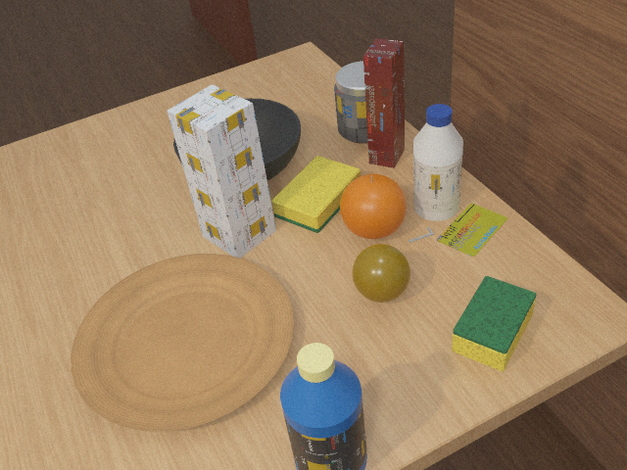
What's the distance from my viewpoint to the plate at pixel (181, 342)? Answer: Roughly 0.777 m from the viewpoint.
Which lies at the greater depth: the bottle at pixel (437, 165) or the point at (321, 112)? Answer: The point at (321, 112) is further.
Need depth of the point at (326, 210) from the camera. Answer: That's 0.890 m.
